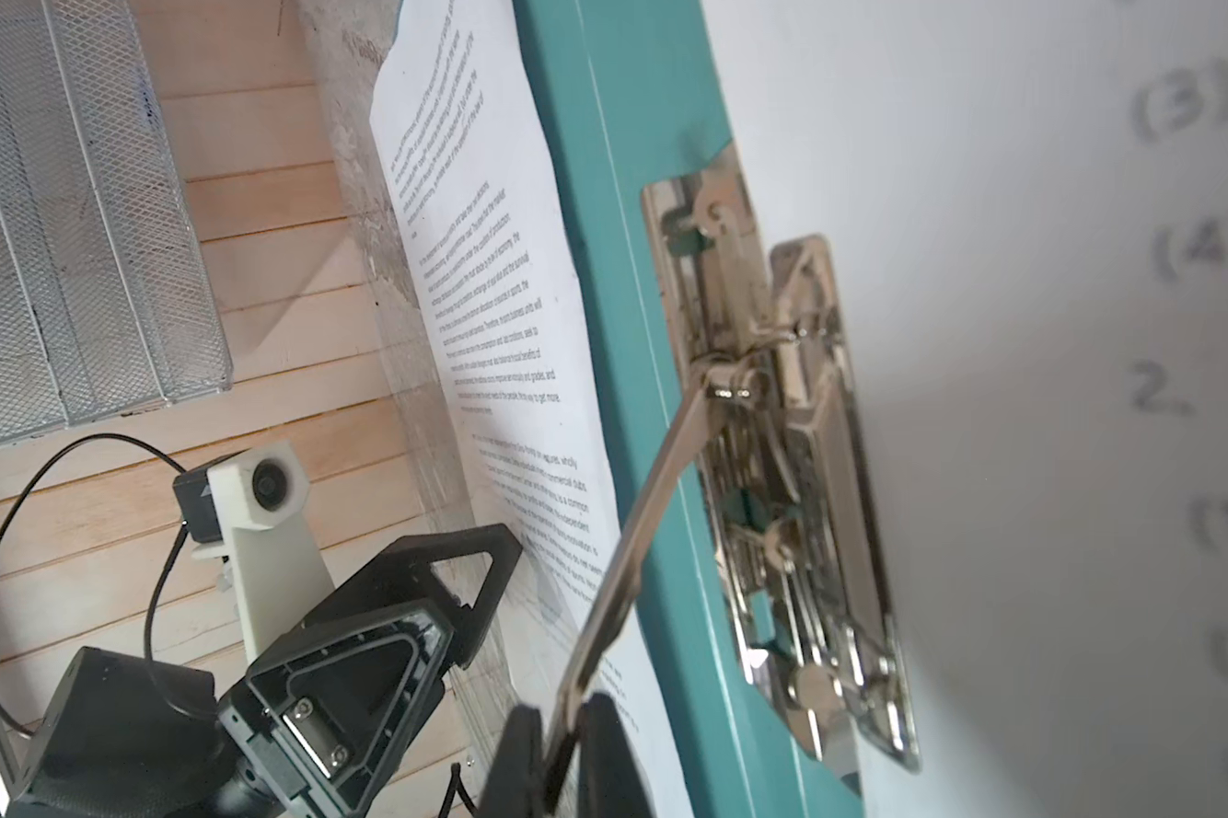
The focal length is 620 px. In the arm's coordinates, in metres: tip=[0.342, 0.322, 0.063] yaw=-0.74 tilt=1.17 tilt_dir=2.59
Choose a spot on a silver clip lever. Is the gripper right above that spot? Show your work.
Silver clip lever: pixel (647, 512)
Going straight down, the gripper lands at: (755, 633)
Gap right in the image ≈ -0.012 m
Gap up in the image ≈ 0.024 m
Image right, in the arm's axes = (cos(yaw), sin(yaw)) = (cos(-0.74), sin(-0.74)) = (0.738, -0.674)
Image up, in the arm's axes = (-sin(yaw), cos(yaw)) = (0.674, 0.738)
Move = gap right × image right + gap up × image up = -0.012 × (0.738, -0.674) + 0.024 × (0.674, 0.738) = (0.007, 0.026) m
Goal = tip + move = (0.342, 0.322) + (0.007, 0.026) = (0.349, 0.348) m
Distance to move = √(0.007² + 0.026²) = 0.027 m
Lined up (within 0.02 m)? 0.027 ≥ 0.02, so no
